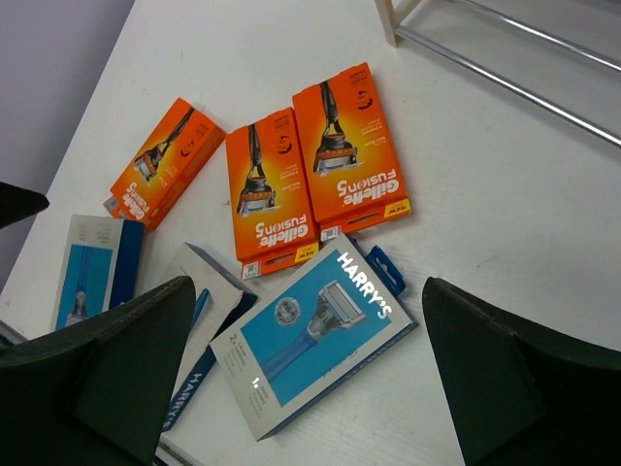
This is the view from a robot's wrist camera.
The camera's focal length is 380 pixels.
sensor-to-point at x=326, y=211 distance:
40.8 cm.
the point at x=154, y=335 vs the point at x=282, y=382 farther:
The point at x=282, y=382.
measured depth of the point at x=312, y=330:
36.5 cm.
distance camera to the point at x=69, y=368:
7.4 cm.
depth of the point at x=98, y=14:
72.8 cm.
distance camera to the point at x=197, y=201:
52.0 cm.
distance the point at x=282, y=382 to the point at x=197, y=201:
27.4 cm.
